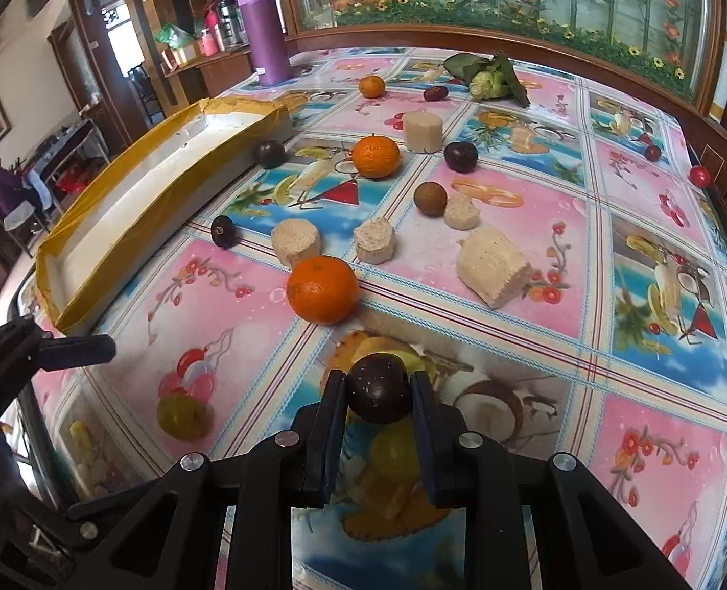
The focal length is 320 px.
Q1. Based on this photo, what's the distance between point [478, 234] and point [569, 462] (mm)? Roughly is fine. Number only.
A1. 114

Q2. Depth to point [569, 462], please. Answer in mm. Roughly is fine. Number only.
A2. 59

Q3. what depth is point [478, 234] at
Answer in mm. Roughly is fine. Number only.
A3. 146

Q4. dist point [468, 181] to point [251, 64] (mm)? Roughly is fine. Number only.
A4. 1531

Q5. How much more remote from the camera is point [555, 132] than point [468, 181] (mm)? Roughly is fine. Number only.
A5. 45

Q6. Depth reading at point [367, 283] (mm)? Roughly is fine. Number only.
A6. 173

